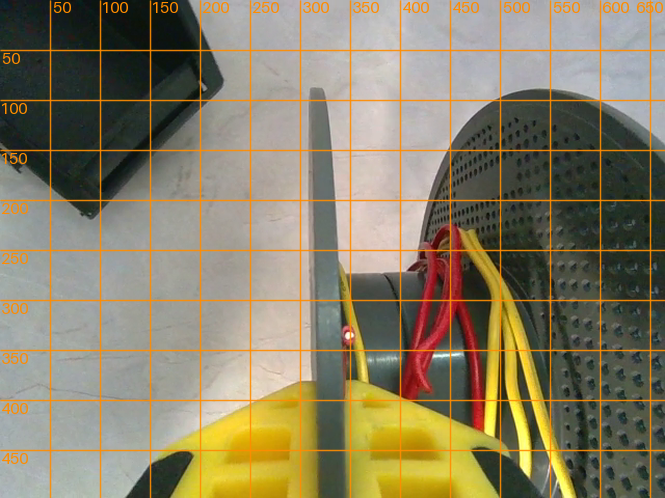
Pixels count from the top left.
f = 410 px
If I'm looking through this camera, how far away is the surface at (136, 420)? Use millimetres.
244 mm

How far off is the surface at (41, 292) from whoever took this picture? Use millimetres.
234 mm

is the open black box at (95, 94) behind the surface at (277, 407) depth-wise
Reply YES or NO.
YES

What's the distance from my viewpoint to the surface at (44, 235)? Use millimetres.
238 mm

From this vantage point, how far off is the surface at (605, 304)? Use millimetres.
97 mm

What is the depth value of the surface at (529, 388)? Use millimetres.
111 mm

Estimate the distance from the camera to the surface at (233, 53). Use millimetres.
300 mm

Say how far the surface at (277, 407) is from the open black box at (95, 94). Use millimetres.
261 mm

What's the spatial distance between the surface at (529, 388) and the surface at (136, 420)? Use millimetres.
226 mm

